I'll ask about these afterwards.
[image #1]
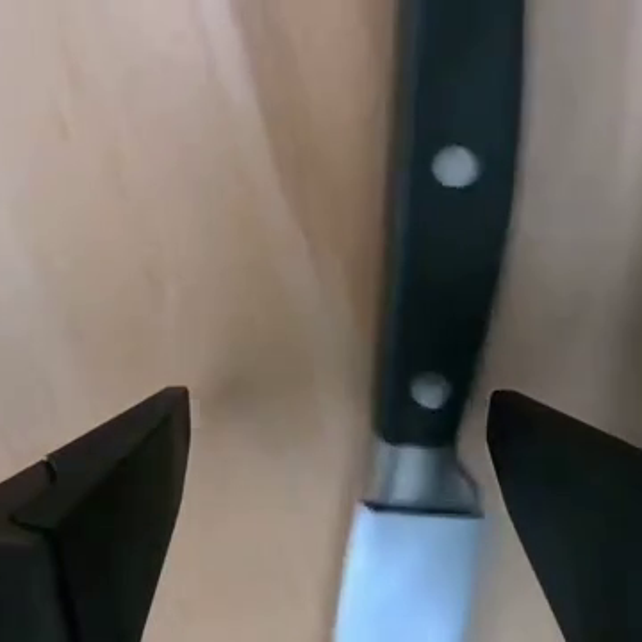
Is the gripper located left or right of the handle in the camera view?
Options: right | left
left
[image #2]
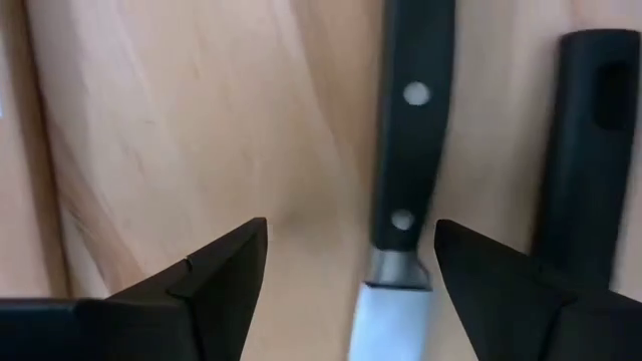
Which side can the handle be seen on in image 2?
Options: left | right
right
